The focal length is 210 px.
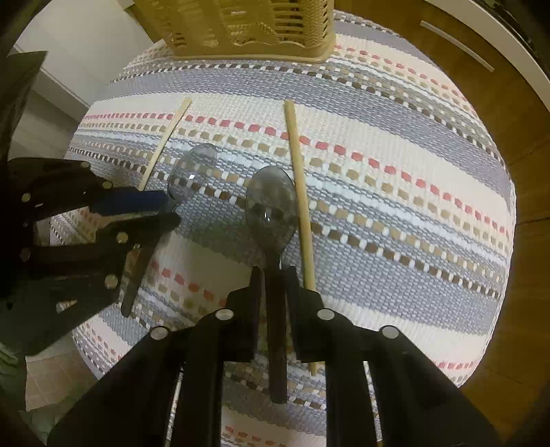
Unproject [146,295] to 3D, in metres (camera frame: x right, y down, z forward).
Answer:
(-0.122, 0.068, 0.167)

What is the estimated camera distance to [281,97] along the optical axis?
0.554 ft

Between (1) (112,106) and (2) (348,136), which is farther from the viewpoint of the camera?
(1) (112,106)

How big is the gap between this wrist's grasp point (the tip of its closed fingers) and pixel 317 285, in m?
0.035

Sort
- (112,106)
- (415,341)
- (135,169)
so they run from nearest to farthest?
(415,341) → (135,169) → (112,106)

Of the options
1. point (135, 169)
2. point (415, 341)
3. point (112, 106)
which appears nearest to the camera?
point (415, 341)

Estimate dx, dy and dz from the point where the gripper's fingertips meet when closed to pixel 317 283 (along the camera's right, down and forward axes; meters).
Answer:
(0.030, 0.006, 0.017)

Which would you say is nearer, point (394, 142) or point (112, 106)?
point (394, 142)

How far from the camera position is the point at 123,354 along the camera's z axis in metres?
0.164

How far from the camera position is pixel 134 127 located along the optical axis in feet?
0.644

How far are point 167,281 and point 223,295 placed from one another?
5.5 cm

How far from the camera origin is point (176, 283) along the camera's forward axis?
0.534 ft

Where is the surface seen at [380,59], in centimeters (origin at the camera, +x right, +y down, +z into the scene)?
(11.9, -18.3, 16.0)

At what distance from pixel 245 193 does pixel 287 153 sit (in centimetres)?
4.6

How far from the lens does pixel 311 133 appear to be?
0.160m

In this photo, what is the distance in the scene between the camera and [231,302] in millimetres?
89

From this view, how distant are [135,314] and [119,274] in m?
0.137

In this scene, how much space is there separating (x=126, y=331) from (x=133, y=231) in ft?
0.539

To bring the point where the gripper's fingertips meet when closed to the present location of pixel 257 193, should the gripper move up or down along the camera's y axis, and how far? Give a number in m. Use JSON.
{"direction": "up", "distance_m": 0.059}

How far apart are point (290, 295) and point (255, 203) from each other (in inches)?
3.04

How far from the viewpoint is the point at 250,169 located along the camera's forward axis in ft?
0.539

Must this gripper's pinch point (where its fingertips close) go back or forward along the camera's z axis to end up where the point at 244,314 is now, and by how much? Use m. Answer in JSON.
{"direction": "back", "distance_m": 0.049}

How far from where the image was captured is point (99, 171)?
199 mm

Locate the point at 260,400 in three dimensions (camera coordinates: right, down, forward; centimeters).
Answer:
(-1.2, 15.7, 14.0)

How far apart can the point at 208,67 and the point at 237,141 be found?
12.4 centimetres

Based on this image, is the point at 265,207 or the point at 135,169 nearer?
the point at 265,207

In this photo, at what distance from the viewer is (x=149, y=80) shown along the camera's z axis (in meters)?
0.208
